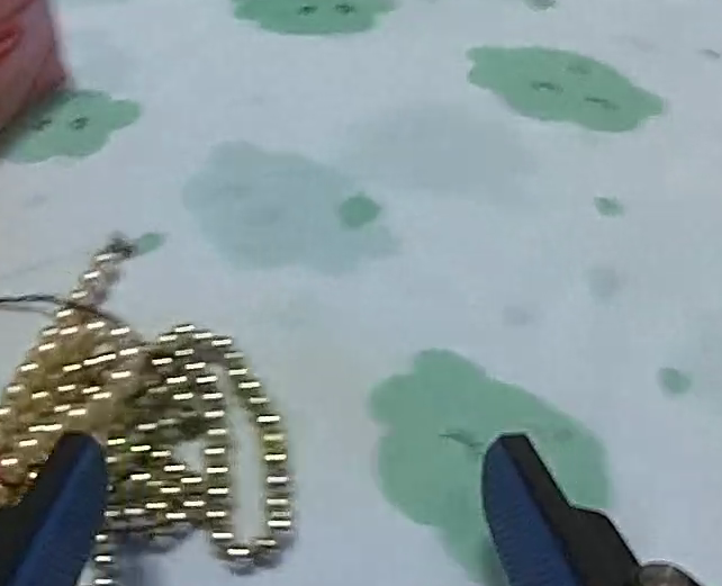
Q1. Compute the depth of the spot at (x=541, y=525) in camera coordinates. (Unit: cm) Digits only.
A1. 9

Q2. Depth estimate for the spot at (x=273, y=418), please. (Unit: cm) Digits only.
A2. 15

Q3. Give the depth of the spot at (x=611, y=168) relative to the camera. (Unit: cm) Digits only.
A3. 21

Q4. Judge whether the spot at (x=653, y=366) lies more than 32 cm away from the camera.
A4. no

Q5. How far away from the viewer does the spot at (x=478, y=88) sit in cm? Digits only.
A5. 23

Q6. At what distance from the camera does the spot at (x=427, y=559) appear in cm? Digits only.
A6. 13

